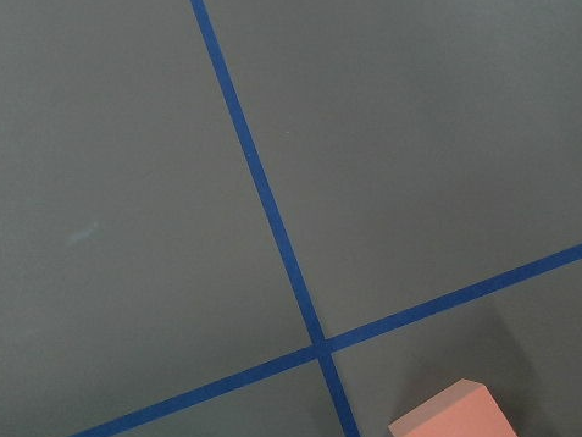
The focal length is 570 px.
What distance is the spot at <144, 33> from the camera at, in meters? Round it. Somewhere near 0.48 meters.
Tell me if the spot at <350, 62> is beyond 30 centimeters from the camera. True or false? true
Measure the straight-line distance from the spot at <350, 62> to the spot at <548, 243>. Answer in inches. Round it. Looks like 8 inches.
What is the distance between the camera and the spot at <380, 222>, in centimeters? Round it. I'd say 43 centimeters.
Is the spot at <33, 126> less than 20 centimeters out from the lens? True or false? false
